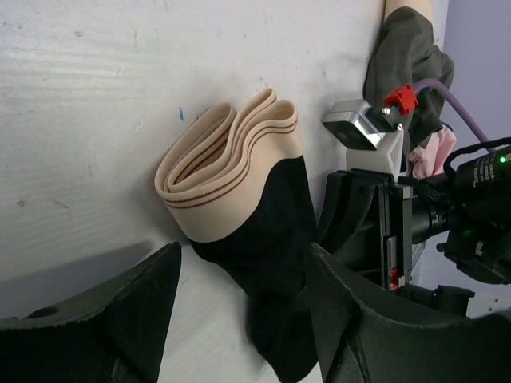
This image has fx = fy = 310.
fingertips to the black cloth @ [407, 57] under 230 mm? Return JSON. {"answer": false}
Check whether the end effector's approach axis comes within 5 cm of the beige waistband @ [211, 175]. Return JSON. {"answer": true}
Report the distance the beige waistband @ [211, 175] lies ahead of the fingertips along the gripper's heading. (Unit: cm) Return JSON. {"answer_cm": 2.1}
